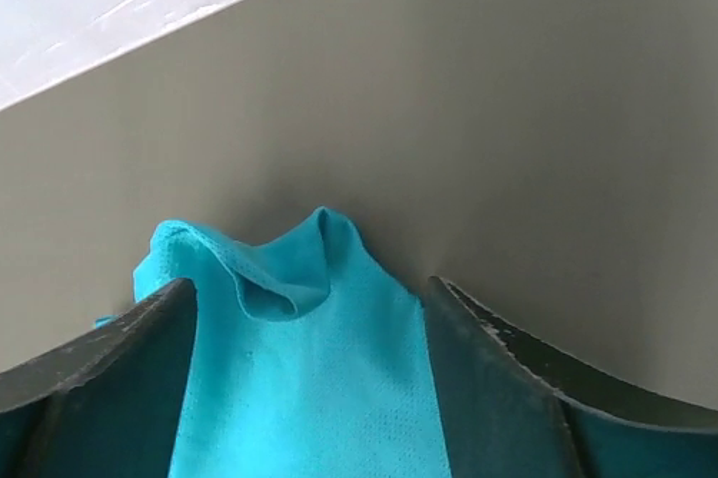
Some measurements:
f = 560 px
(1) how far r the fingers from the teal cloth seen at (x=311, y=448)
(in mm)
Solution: 54 mm.
